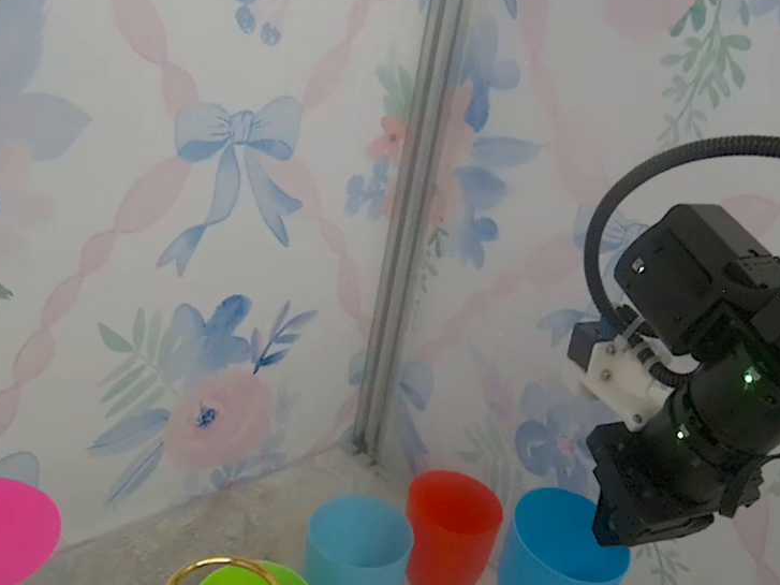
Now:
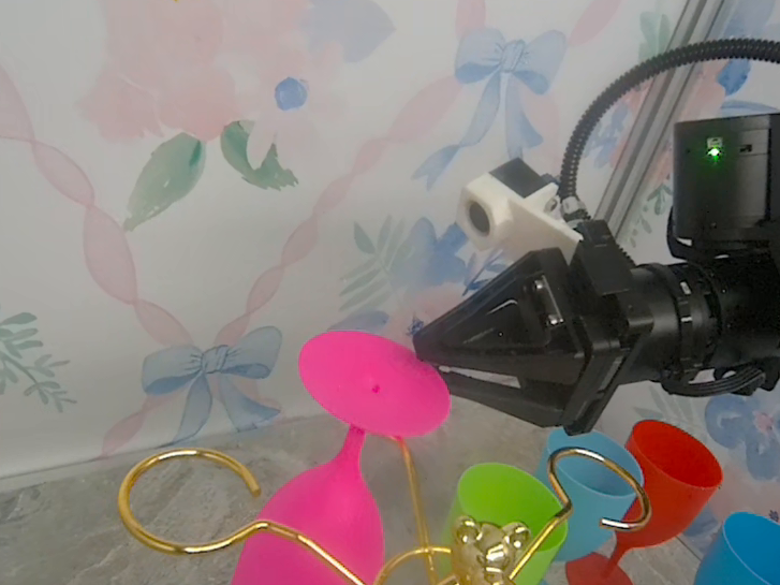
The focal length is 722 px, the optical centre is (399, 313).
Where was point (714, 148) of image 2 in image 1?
moved
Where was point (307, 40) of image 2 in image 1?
out of view
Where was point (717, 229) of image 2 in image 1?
moved
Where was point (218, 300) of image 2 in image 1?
out of view
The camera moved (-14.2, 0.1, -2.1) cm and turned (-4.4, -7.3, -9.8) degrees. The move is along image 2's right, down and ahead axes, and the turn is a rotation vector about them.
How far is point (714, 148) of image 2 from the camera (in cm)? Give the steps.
Match in image 1: it moved, so can't triangulate
Depth by eye ≈ 35.5 cm
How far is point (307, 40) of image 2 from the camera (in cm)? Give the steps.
Match in image 1: out of view, so can't triangulate
Depth by eye ≈ 59.3 cm
